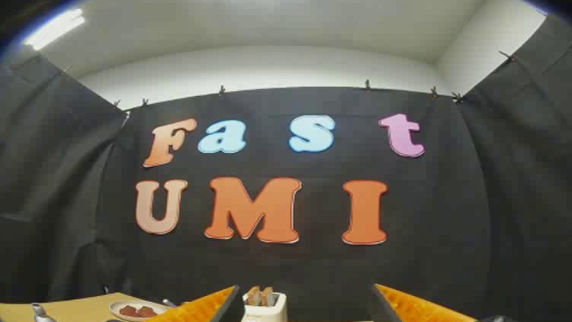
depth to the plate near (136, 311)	654 mm.
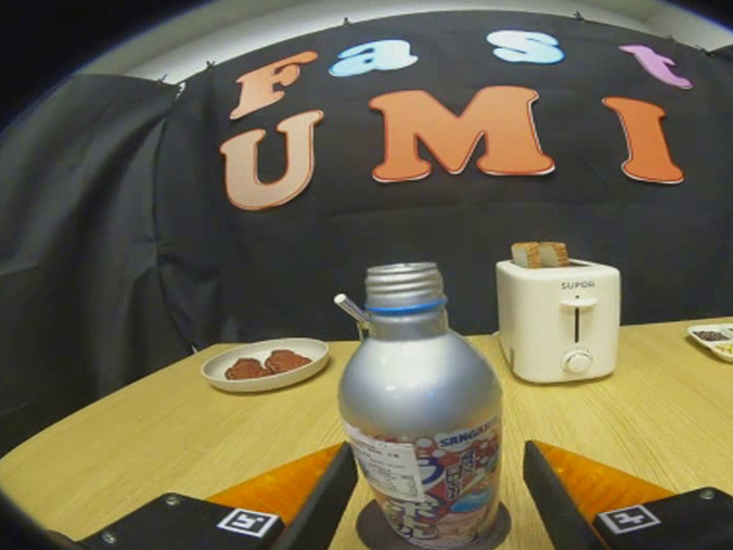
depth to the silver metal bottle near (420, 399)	120 mm.
